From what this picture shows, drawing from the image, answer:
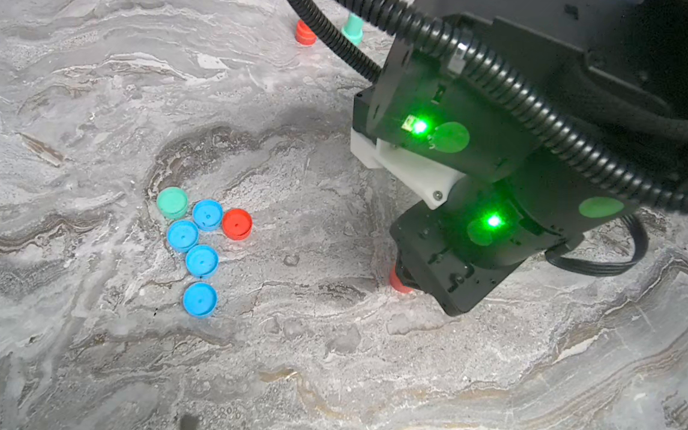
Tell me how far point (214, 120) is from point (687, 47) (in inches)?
13.72

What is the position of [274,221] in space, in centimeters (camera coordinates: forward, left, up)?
(36.0, 6.5, -0.6)

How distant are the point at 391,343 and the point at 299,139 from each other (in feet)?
0.675

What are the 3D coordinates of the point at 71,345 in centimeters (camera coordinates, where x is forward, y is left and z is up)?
(26.9, 19.9, -8.8)

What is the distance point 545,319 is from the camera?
380mm

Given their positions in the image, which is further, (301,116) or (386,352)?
(301,116)

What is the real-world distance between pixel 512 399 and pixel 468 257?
0.159m

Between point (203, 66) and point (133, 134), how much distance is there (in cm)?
11.0

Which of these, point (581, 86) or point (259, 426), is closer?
point (581, 86)

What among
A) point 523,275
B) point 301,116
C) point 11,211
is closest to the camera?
point 11,211

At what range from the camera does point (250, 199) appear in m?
0.364

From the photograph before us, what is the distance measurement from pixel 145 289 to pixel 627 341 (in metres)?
0.424

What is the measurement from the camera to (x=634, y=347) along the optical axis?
388 mm

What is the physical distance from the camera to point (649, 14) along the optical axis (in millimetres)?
161

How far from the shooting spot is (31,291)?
10.95 inches

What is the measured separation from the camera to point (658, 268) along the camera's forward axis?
0.442 metres

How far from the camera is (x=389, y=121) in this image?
0.555ft

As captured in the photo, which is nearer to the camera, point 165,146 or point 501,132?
point 501,132

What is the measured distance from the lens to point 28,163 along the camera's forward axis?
326 mm

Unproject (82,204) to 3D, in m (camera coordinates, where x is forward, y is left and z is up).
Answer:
(0.321, 0.223, 0.008)

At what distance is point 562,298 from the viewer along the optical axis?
39.6 cm

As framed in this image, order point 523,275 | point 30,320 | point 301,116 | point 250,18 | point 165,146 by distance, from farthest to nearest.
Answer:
1. point 250,18
2. point 301,116
3. point 523,275
4. point 165,146
5. point 30,320

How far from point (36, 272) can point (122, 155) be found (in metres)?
0.120
